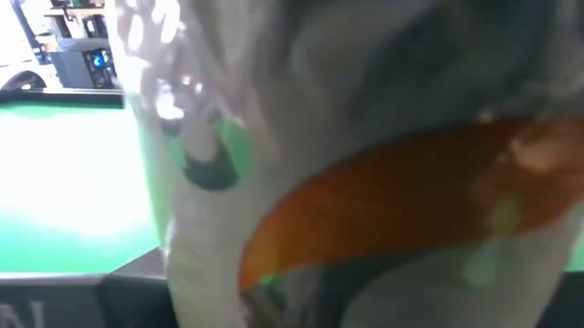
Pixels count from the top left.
What's the depth of the point at (x=105, y=265) in this frame? Use a full sentence.

The distance from the camera to the point at (x=105, y=265) is 20 centimeters.

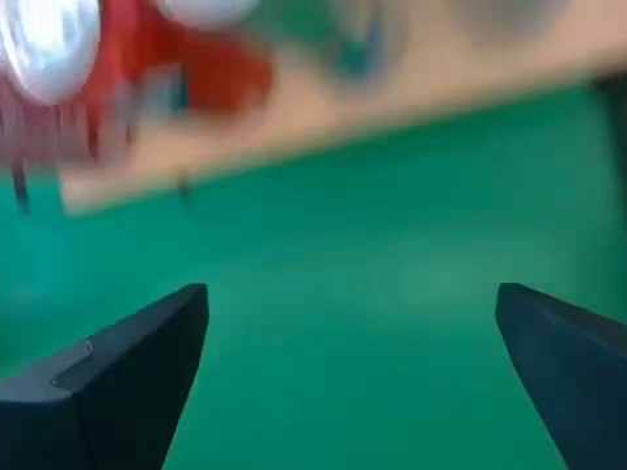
What's the depth of the point at (x=372, y=301) in this frame? Use a full sentence.

The distance from the camera to the point at (x=372, y=301) is 40 centimeters.

